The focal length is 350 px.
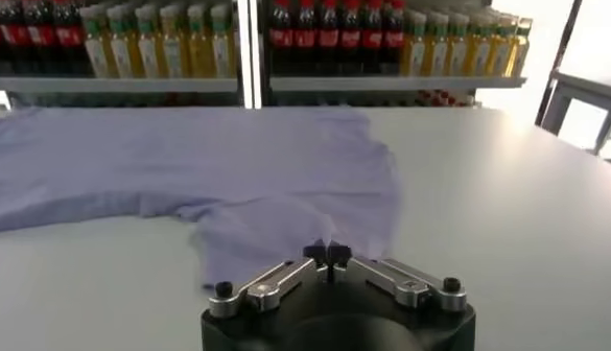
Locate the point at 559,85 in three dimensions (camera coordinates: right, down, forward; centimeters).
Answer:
(76.4, -27.2, 100.6)

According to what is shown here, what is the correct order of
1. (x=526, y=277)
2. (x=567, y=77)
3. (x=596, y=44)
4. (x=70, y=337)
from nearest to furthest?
(x=70, y=337)
(x=526, y=277)
(x=567, y=77)
(x=596, y=44)

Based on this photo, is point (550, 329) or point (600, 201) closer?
point (550, 329)

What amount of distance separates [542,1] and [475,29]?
30.0 centimetres

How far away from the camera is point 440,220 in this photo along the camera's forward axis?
32.2 cm

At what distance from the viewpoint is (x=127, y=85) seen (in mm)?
1060

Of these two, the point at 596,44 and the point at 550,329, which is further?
the point at 596,44

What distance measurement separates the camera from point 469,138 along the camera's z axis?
504 mm

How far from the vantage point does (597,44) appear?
1786mm

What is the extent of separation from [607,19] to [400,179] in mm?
2133

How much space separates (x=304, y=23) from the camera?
1051 millimetres

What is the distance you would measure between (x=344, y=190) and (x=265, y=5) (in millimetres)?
844

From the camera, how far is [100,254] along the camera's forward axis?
283mm

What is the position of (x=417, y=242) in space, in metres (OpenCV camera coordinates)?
(0.096, 0.058, 0.294)

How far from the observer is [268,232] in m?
0.302

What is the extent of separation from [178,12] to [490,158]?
992mm

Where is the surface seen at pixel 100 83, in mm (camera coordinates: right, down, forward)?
(-611, -276, 1051)

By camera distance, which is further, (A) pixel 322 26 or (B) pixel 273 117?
(A) pixel 322 26

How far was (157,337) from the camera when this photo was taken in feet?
0.707

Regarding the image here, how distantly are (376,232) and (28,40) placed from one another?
119.0 centimetres

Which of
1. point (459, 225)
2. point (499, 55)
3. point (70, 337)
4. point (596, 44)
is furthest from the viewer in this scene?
point (596, 44)

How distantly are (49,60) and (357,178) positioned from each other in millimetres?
1098

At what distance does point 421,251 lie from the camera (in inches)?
11.19
